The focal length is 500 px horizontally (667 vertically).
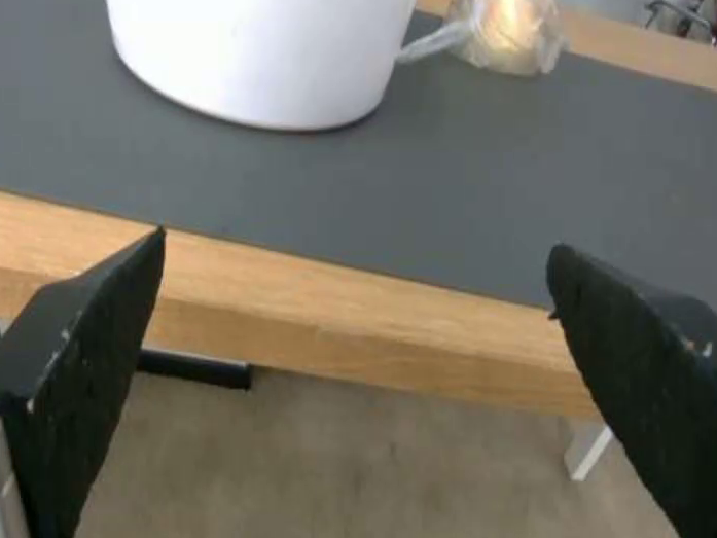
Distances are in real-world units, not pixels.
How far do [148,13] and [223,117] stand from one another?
5.7 centimetres

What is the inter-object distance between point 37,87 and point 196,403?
90.0 cm

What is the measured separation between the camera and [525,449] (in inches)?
49.43

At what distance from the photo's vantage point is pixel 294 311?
208 mm

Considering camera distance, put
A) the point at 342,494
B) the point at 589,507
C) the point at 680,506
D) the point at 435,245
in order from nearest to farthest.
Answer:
the point at 680,506
the point at 435,245
the point at 342,494
the point at 589,507

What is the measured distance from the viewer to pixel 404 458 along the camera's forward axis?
1140mm

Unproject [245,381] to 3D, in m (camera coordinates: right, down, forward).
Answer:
(-0.266, 0.197, 1.149)

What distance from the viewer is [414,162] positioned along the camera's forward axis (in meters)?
0.32

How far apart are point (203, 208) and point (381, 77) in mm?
146

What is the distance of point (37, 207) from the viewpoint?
0.21 meters

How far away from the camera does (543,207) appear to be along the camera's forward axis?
32.2cm

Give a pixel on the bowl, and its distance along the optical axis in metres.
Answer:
(260, 2), 0.248 metres

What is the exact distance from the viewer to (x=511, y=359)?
0.23 meters

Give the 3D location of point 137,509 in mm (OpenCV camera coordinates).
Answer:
(-418, 341, 906)

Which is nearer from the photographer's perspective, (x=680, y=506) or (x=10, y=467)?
(x=10, y=467)

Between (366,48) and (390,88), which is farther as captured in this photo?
(390,88)

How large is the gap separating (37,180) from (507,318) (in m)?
0.22

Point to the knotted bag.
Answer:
(511, 19)

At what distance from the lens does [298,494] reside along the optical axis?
101.5 centimetres
